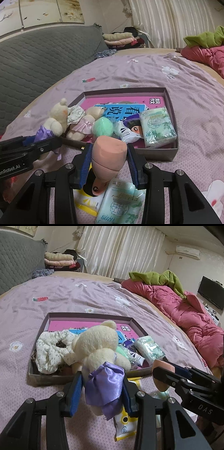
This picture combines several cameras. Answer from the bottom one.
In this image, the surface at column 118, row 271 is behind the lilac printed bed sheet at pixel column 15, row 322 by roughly 222.8 centimetres.
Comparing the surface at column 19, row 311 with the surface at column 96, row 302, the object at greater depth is the surface at column 96, row 302.
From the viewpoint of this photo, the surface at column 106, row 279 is 125.2 centimetres away.
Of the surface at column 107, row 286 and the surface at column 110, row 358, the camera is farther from the surface at column 107, row 286.
